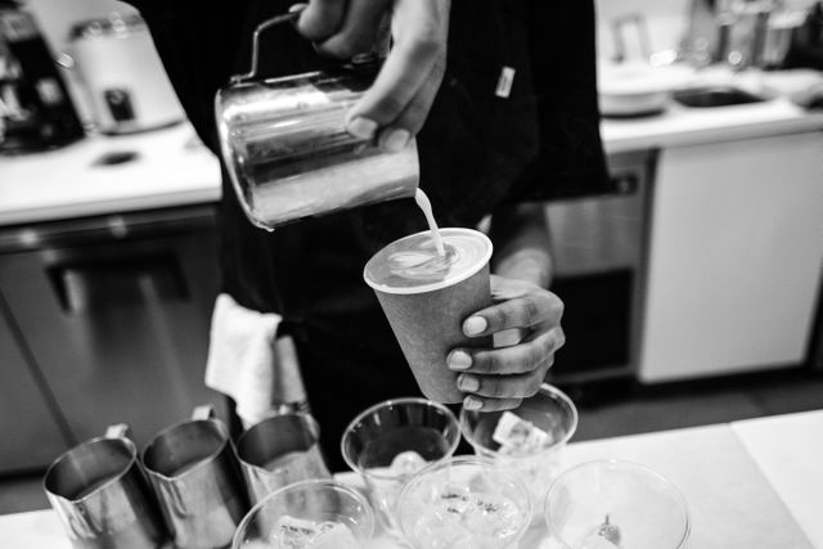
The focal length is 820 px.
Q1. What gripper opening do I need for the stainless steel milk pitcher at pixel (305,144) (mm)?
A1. 110mm.

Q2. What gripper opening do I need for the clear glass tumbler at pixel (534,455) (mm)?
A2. 93mm.

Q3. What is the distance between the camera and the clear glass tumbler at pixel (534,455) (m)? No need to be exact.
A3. 0.59m.

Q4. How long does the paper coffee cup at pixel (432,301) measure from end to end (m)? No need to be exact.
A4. 0.10m.

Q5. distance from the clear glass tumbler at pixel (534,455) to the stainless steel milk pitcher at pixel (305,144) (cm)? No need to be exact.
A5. 27cm.

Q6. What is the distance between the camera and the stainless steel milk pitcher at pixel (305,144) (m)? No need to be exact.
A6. 0.49m.

